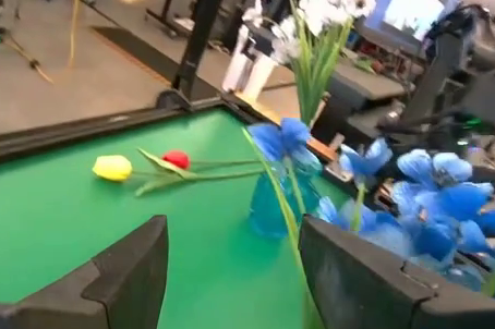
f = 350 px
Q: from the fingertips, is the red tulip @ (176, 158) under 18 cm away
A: no
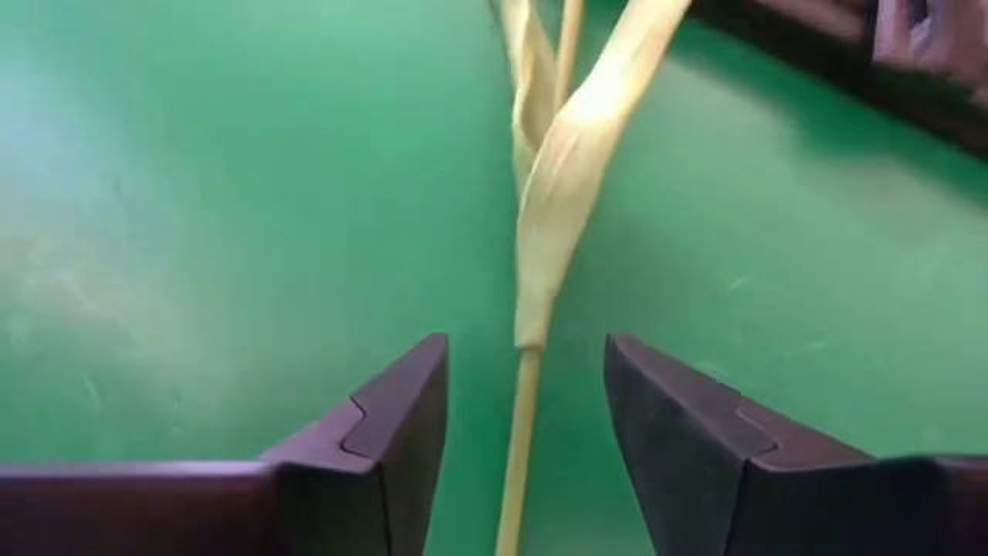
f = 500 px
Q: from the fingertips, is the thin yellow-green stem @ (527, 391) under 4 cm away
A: yes
